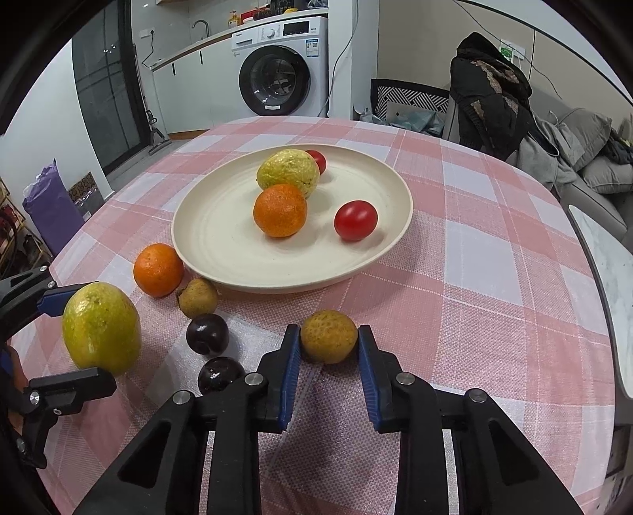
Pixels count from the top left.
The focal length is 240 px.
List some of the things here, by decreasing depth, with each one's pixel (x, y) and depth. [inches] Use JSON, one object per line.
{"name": "red cherry tomato", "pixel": [321, 161], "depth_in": 8.7}
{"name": "cream plate", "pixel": [215, 232], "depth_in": 7.3}
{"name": "red cherry tomato", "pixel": [355, 220], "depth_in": 6.4}
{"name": "black round fruit", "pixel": [206, 334], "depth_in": 4.5}
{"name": "black round fruit", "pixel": [219, 372], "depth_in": 3.9}

